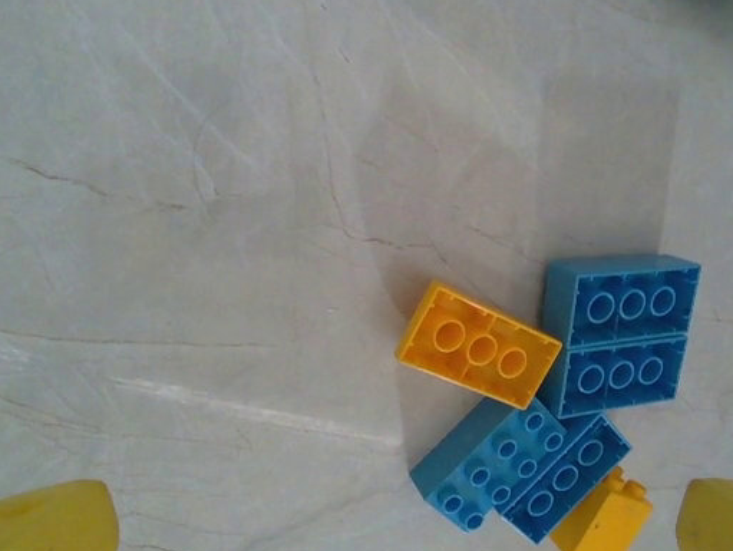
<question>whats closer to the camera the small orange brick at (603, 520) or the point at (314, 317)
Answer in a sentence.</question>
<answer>Weighing the small orange brick at (603, 520) against the point at (314, 317) for camera distance, the nearer is the point at (314, 317).</answer>
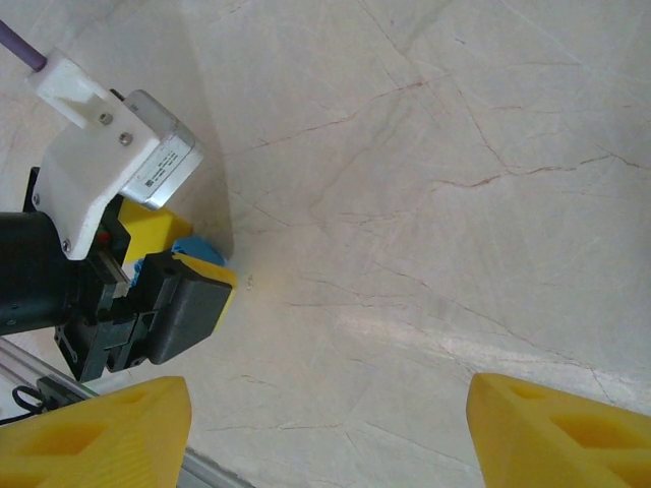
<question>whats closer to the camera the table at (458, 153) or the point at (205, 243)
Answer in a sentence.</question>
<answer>Weighing the table at (458, 153) against the point at (205, 243) for camera distance, the nearer is the table at (458, 153).</answer>
